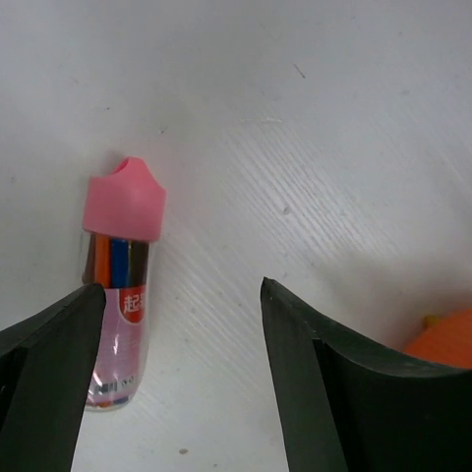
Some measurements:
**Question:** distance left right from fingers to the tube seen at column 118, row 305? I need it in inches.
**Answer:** 1.3 left

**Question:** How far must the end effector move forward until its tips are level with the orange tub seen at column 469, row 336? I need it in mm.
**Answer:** 13

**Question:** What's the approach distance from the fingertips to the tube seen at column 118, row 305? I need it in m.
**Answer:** 0.019

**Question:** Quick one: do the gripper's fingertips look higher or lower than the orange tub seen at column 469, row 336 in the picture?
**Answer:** higher

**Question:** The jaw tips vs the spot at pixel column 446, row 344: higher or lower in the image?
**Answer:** higher

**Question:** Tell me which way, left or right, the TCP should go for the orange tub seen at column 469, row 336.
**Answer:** right

